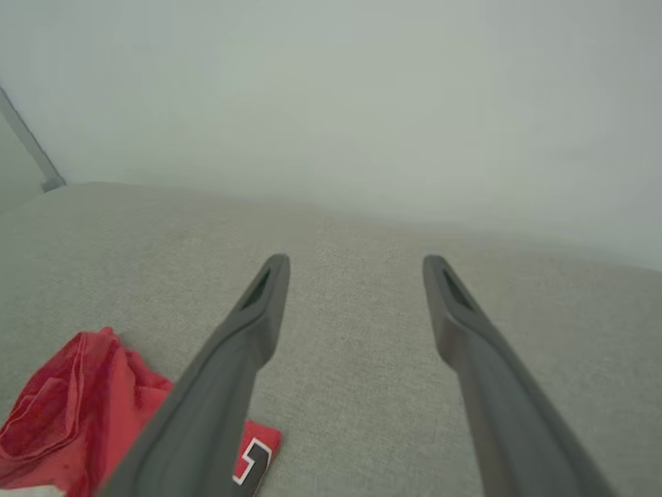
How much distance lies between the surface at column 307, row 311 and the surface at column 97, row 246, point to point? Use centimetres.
In the real scene, the surface at column 307, row 311 and the surface at column 97, row 246 are separated by 33.8 cm, point to point.
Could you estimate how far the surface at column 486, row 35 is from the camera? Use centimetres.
The picture puts the surface at column 486, row 35 at a depth of 39.2 cm.
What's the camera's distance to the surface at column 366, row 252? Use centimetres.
Relative to the camera, the surface at column 366, row 252 sits at a depth of 41.6 cm.
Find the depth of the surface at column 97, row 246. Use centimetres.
The surface at column 97, row 246 has a depth from the camera of 48.3 cm.
